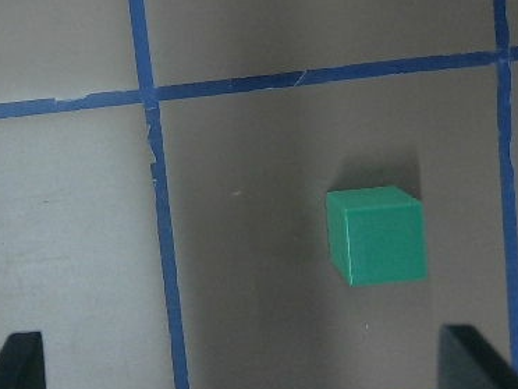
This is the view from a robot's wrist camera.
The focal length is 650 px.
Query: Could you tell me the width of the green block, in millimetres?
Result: around 61 mm
